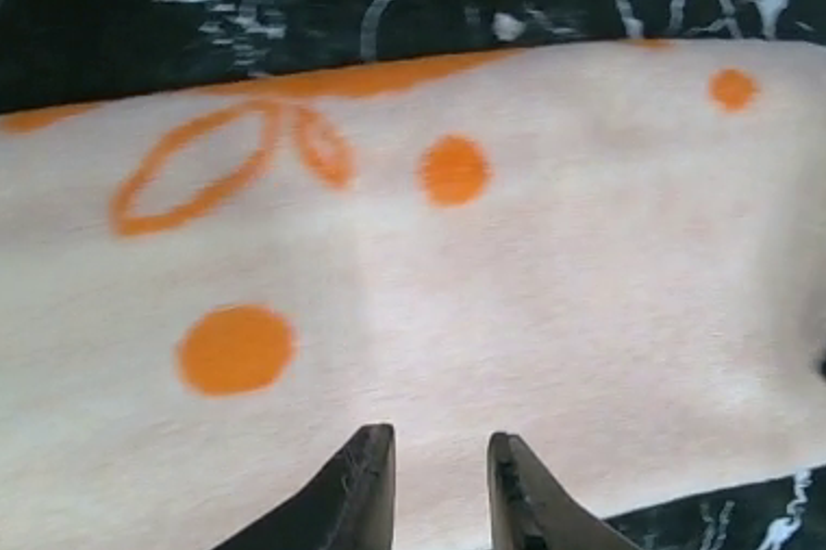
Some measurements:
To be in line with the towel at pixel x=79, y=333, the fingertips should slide 8.4 cm left.
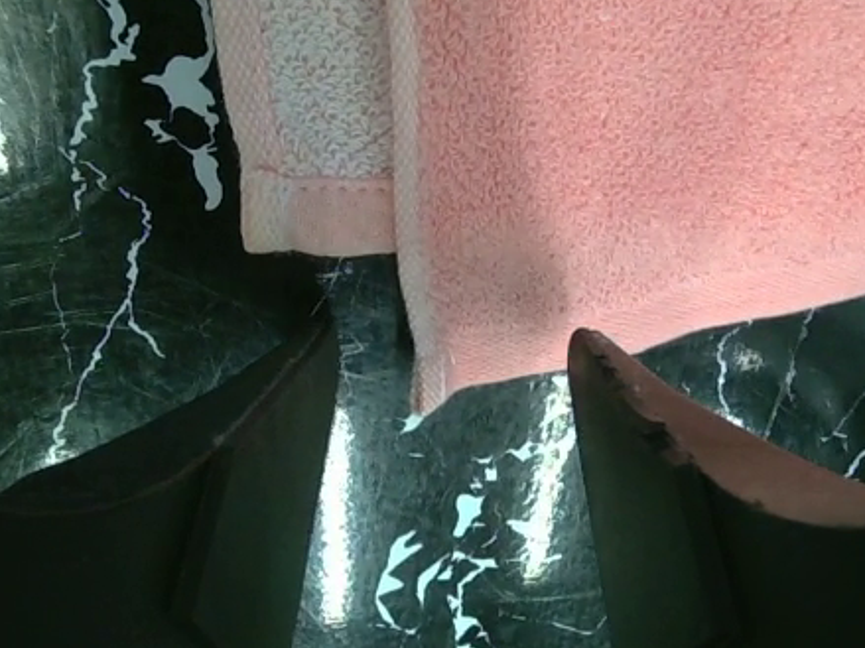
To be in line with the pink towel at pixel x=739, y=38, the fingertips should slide 5.3 cm right.
